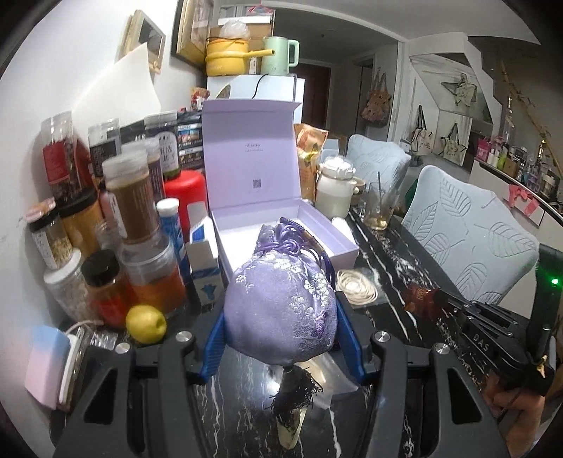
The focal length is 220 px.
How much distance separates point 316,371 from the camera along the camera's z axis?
21.9cm

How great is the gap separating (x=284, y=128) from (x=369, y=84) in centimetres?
289.8

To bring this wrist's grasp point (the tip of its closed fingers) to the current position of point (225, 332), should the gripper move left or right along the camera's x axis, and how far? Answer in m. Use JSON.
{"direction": "left", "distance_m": 0.025}

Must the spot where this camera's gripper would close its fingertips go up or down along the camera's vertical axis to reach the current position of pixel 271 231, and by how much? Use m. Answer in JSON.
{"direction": "up", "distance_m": 0.039}

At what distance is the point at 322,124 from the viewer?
3582 millimetres

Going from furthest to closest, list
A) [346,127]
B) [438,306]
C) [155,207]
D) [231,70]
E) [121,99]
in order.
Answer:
[346,127] > [231,70] > [121,99] > [155,207] > [438,306]

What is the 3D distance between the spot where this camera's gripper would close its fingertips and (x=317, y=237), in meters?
0.36

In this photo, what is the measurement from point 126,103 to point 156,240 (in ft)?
1.23

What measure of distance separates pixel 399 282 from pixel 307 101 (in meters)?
3.91

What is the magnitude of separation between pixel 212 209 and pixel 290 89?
0.88m

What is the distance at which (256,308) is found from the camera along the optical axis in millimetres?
89

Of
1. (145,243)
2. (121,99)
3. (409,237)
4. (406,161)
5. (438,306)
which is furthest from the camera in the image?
(406,161)

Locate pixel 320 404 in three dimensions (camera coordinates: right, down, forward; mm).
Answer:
(47, 195, 196)

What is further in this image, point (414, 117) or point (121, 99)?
point (414, 117)

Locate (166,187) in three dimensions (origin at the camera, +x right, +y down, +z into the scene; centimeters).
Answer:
(-18.5, -8.3, 31.0)

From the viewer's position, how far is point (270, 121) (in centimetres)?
46.0

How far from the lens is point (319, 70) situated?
296.7 centimetres

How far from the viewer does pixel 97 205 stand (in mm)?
250

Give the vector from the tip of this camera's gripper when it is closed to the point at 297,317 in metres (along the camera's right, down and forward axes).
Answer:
(0.008, -0.001, -0.043)

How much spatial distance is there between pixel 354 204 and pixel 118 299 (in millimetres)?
658

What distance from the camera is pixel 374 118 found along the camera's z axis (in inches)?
76.25

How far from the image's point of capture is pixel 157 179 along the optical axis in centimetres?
25.9

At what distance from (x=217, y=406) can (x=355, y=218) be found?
1.803 feet

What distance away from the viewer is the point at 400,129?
1.67m

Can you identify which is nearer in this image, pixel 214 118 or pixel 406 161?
pixel 214 118

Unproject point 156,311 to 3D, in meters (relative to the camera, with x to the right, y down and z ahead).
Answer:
(-0.164, 0.097, 0.240)

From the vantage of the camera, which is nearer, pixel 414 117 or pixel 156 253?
pixel 156 253
